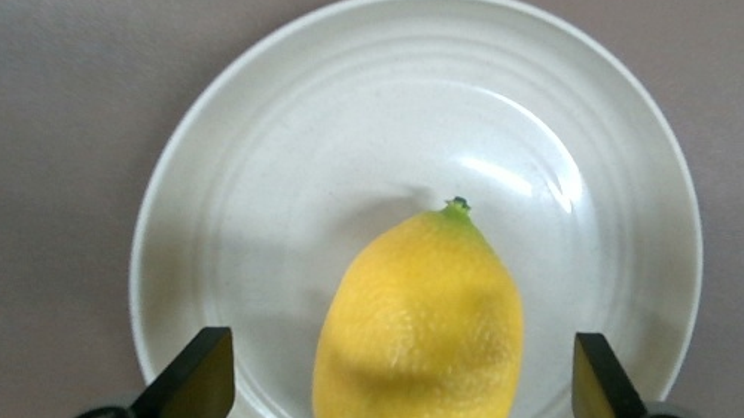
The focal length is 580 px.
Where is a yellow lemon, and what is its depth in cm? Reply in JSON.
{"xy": [420, 351], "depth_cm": 15.8}
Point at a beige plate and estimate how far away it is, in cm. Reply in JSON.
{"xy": [243, 121], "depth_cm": 19.0}
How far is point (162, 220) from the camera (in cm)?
18.1
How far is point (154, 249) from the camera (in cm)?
18.1
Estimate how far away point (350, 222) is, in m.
0.208
